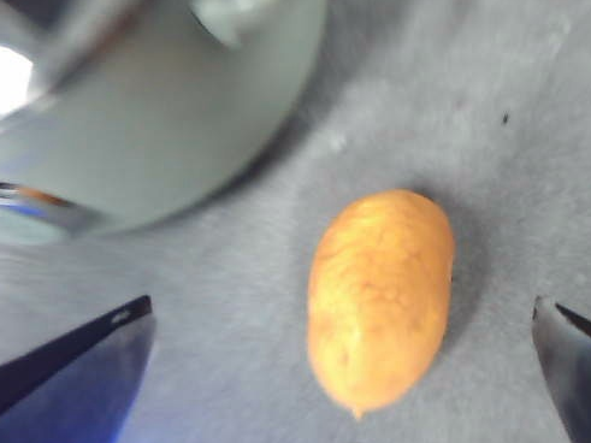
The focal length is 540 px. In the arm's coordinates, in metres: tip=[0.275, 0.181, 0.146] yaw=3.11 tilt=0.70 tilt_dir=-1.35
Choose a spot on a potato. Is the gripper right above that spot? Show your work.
Potato: pixel (379, 295)
Spot straight below the gripper: (381, 330)
Gap right in the picture ≈ 0.000 m
Gap up in the picture ≈ 0.012 m
Picture right, in the arm's axes = (cos(yaw), sin(yaw)) = (cos(3.11), sin(3.11)) = (-1.000, 0.032)
Picture up, in the arm's axes = (-sin(yaw), cos(yaw)) = (-0.032, -1.000)
Move = gap right · picture right + gap up · picture up = 0.000 · (-1.000, 0.032) + 0.012 · (-0.032, -1.000) = (0.000, -0.012) m
Target = tip + move = (0.275, 0.181) + (0.000, -0.012) = (0.275, 0.169) m
Distance to move = √(0.000² + (-0.012)²) = 0.012 m
Lined up (within 0.02 m)? 0.012 < 0.02, so yes
